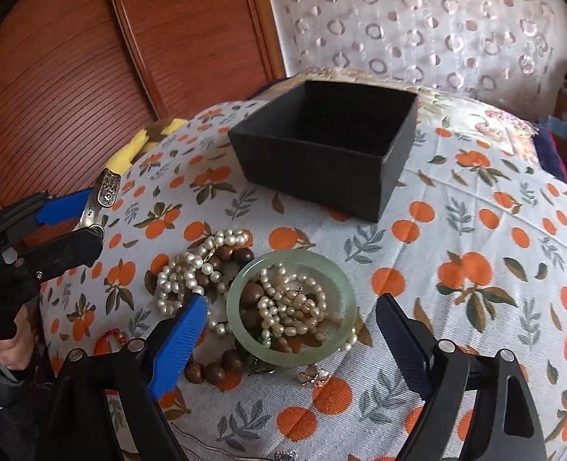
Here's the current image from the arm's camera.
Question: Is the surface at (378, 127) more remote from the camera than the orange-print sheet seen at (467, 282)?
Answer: Yes

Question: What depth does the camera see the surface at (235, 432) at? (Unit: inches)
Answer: 3.7 in

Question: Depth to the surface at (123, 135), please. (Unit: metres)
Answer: 0.685 m

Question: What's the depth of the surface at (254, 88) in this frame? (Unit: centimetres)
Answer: 111.1 cm

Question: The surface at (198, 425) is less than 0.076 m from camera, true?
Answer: No

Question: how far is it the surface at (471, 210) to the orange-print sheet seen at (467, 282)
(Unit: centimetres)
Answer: 6.7 cm

